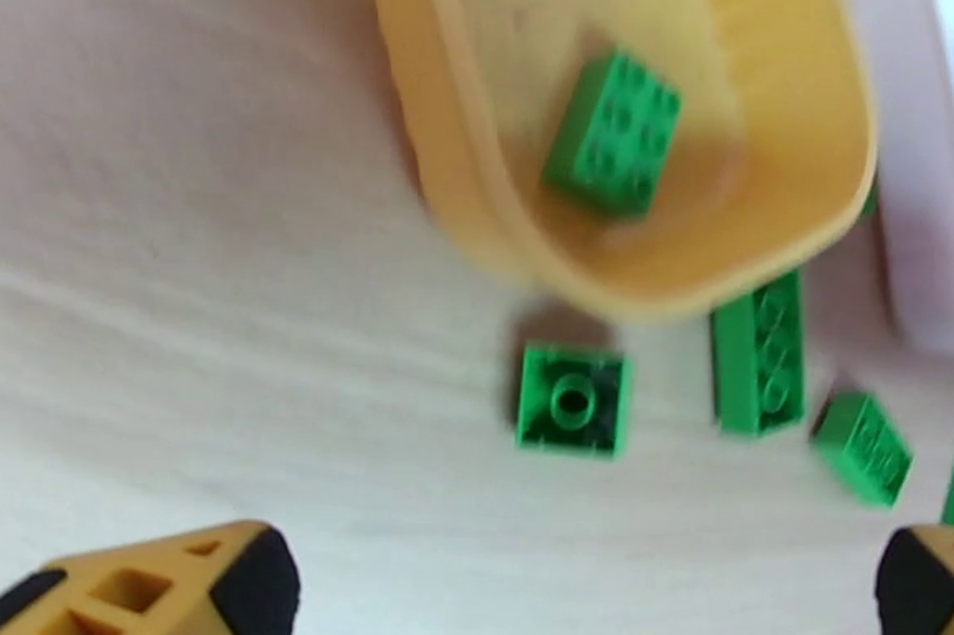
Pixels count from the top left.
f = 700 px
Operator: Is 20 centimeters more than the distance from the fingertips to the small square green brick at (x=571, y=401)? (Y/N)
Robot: Y.
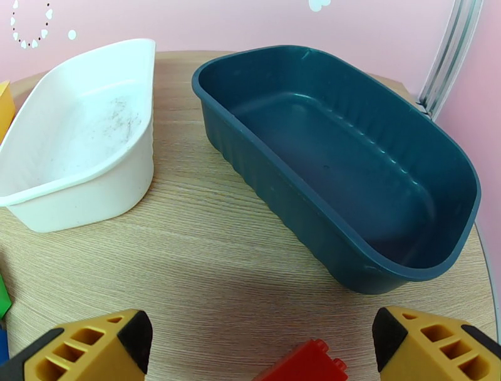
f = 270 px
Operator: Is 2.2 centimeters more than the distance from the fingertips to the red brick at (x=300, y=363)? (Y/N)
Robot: N.
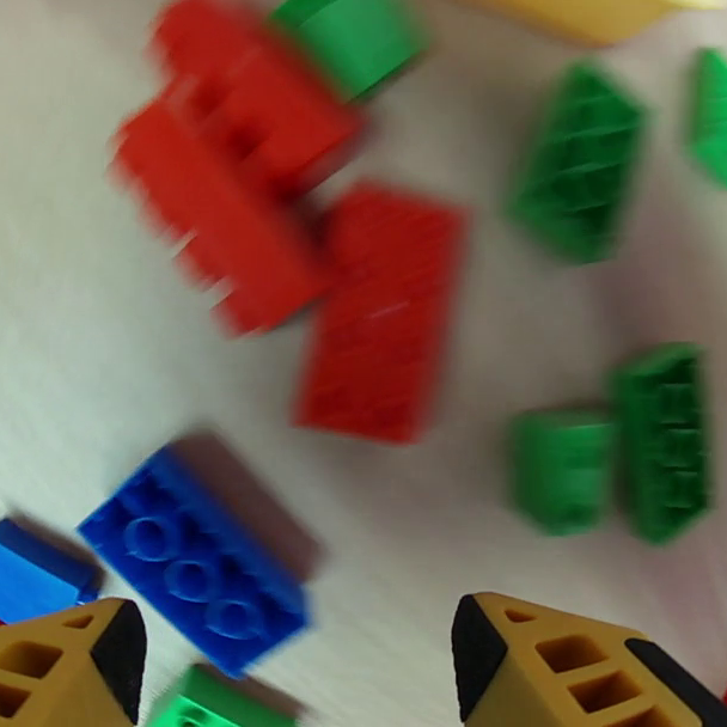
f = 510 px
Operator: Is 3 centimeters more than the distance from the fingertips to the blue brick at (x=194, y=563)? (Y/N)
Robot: N.
